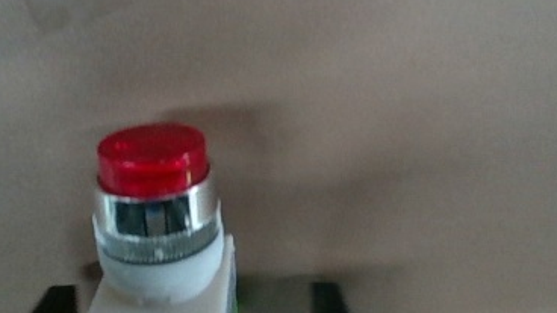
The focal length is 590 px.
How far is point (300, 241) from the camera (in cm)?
14.8
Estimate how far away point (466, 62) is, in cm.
13.3
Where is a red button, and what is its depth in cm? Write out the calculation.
Pixel: (155, 159)
Opposite edges: (98, 168), (205, 153)
Size in the image = √((205 - 98)² + (168 - 153)²) = 108 px
Actual size ≈ 2.2 cm
Distance = focal length × actual size / size in the image = 590 × 2.2 / 108 = 12.0 cm
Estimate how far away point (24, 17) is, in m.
0.133
